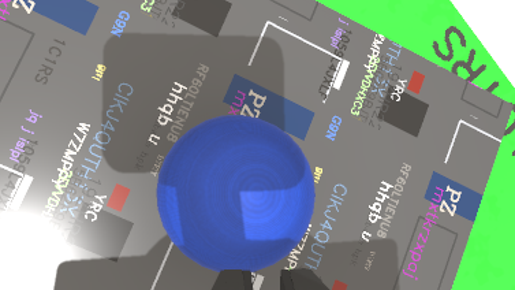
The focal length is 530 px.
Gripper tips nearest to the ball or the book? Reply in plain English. closer: the ball
